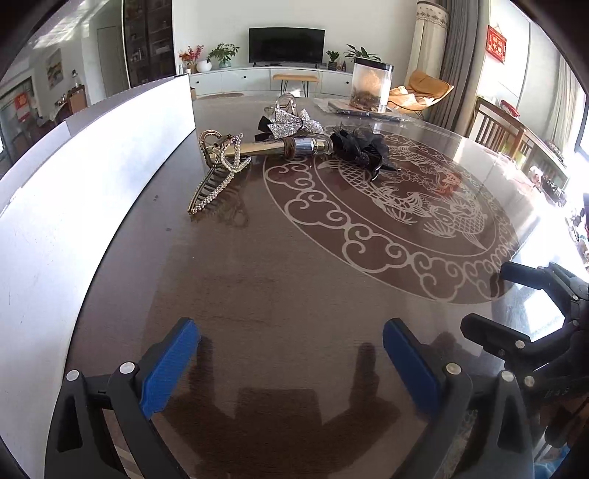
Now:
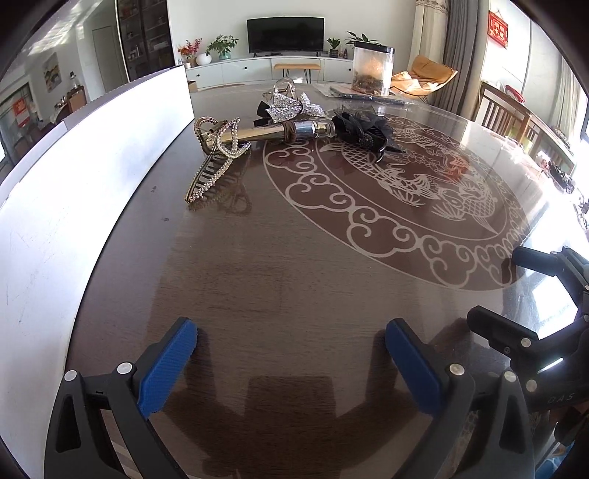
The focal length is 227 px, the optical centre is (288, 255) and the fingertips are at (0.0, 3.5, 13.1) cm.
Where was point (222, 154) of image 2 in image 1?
[224, 168]
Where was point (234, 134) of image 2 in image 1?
[237, 149]
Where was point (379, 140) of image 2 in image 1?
[375, 159]
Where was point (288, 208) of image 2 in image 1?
[287, 224]
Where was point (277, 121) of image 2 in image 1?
[278, 137]
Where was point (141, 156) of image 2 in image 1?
[143, 164]
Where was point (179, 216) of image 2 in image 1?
[181, 226]
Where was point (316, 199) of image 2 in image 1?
[313, 216]
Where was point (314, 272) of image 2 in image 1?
[311, 285]
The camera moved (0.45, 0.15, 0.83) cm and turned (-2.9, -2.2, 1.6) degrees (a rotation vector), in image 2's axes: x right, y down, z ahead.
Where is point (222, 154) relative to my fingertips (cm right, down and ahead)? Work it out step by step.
Same point in image 1: (224, 168)
Lens distortion: too large to triangulate
Estimated depth ≈ 19.1 cm
Right of the camera ≈ -6.2 cm
Down from the camera ≈ -9.4 cm
Offset = (right, down, depth) − fingertips = (-6.2, -9.4, 19.1) − (0.0, 3.5, 13.1) = (-6.2, -12.9, 6.0) cm
Would closing now pinch that exact spot? no
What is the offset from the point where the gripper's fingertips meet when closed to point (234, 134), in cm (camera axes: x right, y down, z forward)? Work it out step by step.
Same point in image 1: (237, 149)
Lens distortion: too large to triangulate
Estimated depth ≈ 18.0 cm
Right of the camera ≈ -4.9 cm
Down from the camera ≈ -10.9 cm
Offset = (right, down, depth) − fingertips = (-4.9, -10.9, 18.0) − (0.0, 3.5, 13.1) = (-4.9, -14.4, 4.9) cm
Would closing now pinch that exact spot? no
